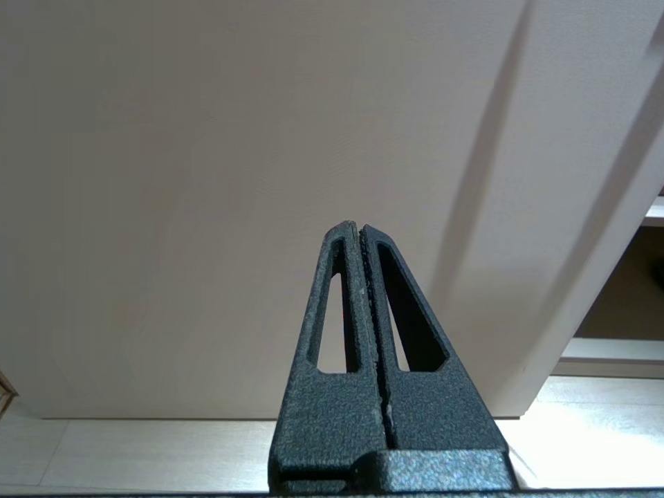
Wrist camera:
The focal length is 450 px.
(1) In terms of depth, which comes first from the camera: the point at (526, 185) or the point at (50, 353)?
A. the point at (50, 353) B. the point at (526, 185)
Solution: B
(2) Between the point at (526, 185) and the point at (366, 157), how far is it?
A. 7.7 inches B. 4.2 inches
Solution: A
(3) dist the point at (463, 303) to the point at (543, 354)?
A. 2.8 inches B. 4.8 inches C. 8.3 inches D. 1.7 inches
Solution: C
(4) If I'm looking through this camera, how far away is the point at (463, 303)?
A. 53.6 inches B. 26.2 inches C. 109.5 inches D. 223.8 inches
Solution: B
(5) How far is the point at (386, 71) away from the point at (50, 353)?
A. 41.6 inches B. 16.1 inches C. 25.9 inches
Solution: C
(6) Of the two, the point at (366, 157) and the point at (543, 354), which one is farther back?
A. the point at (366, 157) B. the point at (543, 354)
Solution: B
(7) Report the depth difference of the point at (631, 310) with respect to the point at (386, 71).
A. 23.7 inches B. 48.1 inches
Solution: A
